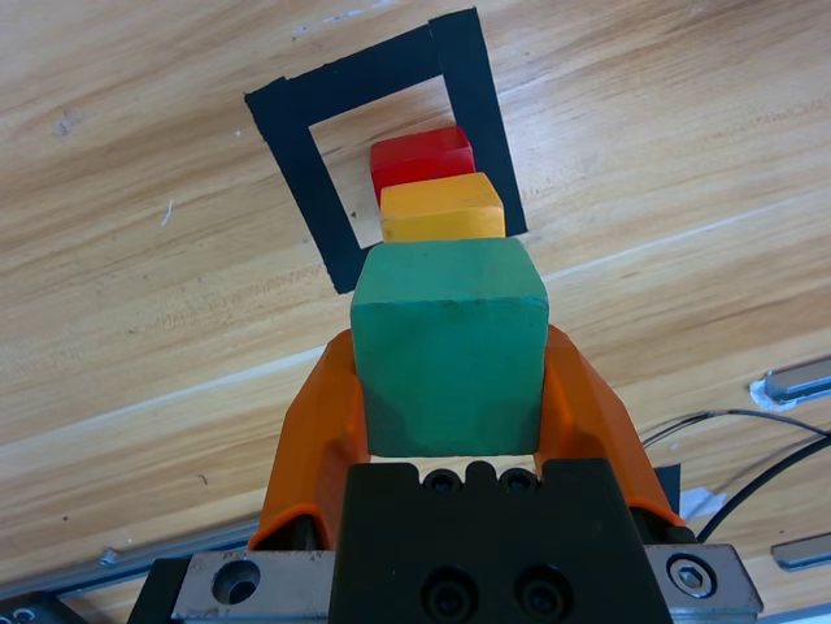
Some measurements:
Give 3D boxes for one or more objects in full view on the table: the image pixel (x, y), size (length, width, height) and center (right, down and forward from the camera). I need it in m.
red cube: [447, 151], [0.039, 0.012, 0.042], [0.002, -0.066, 0.213] m

